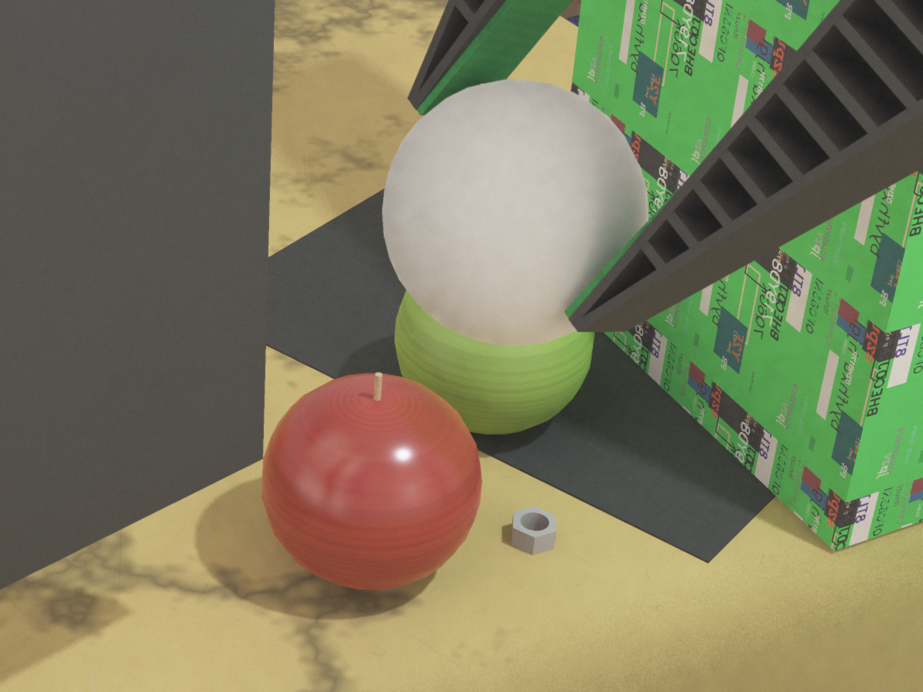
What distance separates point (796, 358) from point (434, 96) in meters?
0.358

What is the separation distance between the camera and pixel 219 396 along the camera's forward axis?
0.606m

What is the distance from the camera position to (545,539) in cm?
72.9

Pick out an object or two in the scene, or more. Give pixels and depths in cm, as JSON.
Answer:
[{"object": "nut", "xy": [533, 530], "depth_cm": 74.2}]

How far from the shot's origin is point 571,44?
3.603 feet

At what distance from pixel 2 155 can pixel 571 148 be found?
0.597ft

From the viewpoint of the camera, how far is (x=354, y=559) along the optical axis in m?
0.671

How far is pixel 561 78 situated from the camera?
1.062 meters

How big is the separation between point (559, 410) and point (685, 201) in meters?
0.412

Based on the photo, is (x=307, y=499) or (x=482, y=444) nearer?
(x=307, y=499)

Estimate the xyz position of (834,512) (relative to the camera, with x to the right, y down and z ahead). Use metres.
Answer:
(0.139, 0.062, 0.737)

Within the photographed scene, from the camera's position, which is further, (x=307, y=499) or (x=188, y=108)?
(x=307, y=499)

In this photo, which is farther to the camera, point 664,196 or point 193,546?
point 664,196

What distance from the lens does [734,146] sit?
362mm

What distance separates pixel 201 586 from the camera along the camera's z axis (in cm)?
70.2

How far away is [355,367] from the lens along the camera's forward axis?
820 millimetres

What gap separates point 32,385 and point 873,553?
1.134 feet

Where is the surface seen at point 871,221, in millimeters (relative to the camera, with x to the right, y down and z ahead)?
(141, -43, 681)
